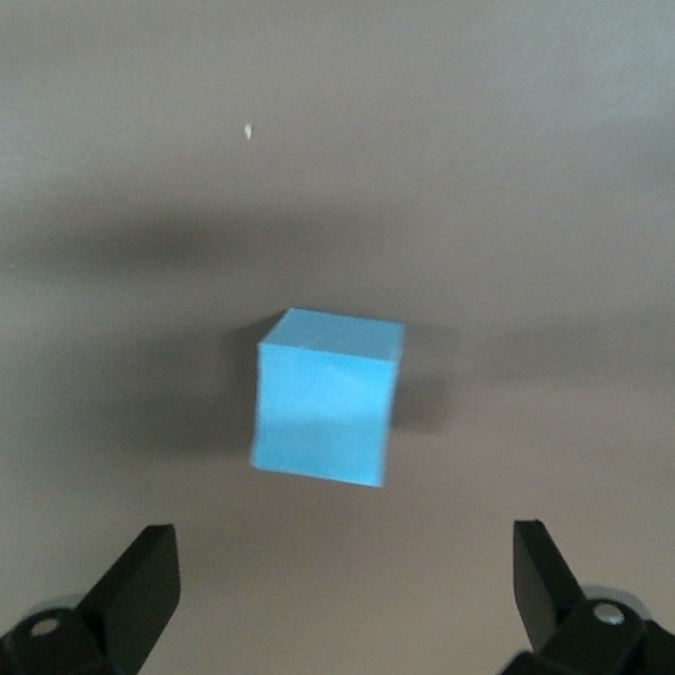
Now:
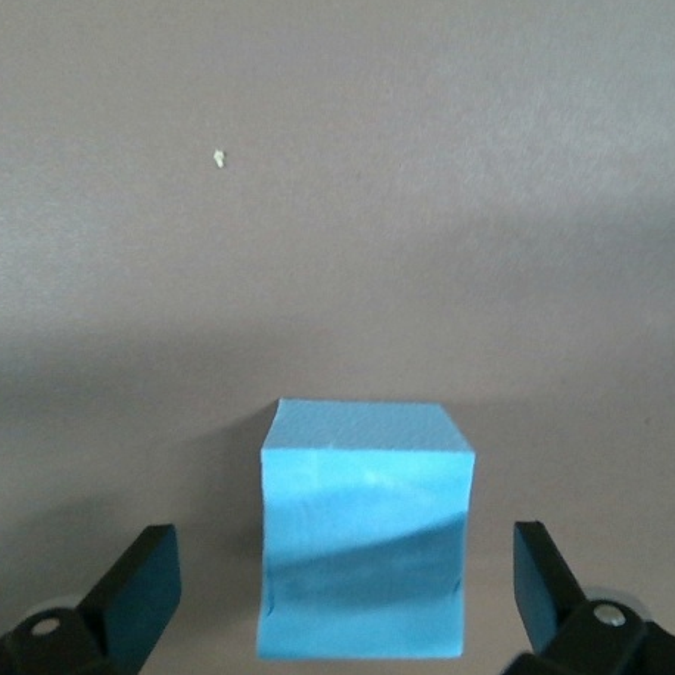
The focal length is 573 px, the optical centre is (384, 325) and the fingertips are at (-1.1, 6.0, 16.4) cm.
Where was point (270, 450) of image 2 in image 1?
[263, 342]
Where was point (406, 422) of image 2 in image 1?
[368, 334]
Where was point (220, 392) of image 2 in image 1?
[248, 299]
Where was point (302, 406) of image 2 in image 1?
[305, 314]
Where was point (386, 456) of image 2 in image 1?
[340, 357]
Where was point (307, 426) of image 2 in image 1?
[299, 329]
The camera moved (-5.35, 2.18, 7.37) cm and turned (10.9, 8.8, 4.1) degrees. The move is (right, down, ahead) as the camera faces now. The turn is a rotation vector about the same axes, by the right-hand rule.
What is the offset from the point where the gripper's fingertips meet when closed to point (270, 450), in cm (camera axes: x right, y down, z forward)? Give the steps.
Match in image 1: (263, 342)
Lens distortion: small
With the camera's turn undone = (263, 342) rotated by (-10.9, -8.8, -4.1) degrees = (168, 469)
Shift in x = 168 − 270 = -102 px
Pixels from centre = 168 − 384 = -216 px
Depth = (focal length × move right − pixels from centre × move ahead) ÷ shift = (573 × (-5.35) − (-216) × 7.37) ÷ (-102) = (-3065.55 − (-1591.92)) ÷ (-102) = -1473.63 ÷ (-102) = 14.4 cm
Right of the camera = (x − centre x) × depth ÷ focal length = (270 − 384) × 14.4 ÷ 573 = -2.9 cm
Down from the camera = (y − centre y) × depth ÷ focal length = (450 − 325) × 14.4 ÷ 573 = 3.1 cm
From the fingertips = (right, down, depth) − fingertips = (-2.9, 3.1, 14.4) − (-1.1, 6.0, 16.4) = (-1.8, -2.9, -2.0) cm
Between the fingers? no
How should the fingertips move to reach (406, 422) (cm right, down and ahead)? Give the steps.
Match in image 1: (368, 334)
Lens distortion: small
With the camera's turn undone = (368, 334) rotated by (-10.9, -8.8, -4.1) degrees = (282, 450)
Shift in x = 282 − 406 = -124 px
Pixels from centre = 282 − 384 = -102 px
Depth = (focal length × move right − pixels from centre × move ahead) ÷ shift = (573 × (-5.35) − (-102) × 7.37) ÷ (-124) = (-3065.55 − (-751.74)) ÷ (-124) = -2313.81 ÷ (-124) = 18.7 cm
Right of the camera = (x − centre x) × depth ÷ focal length = (406 − 384) × 18.7 ÷ 573 = 0.7 cm
Down from the camera = (y − centre y) × depth ÷ focal length = (422 − 325) × 18.7 ÷ 573 = 3.2 cm
From the fingertips = (right, down, depth) − fingertips = (0.7, 3.2, 18.7) − (-1.1, 6.0, 16.4) = (1.8, -2.8, 2.3) cm
Between the fingers? no
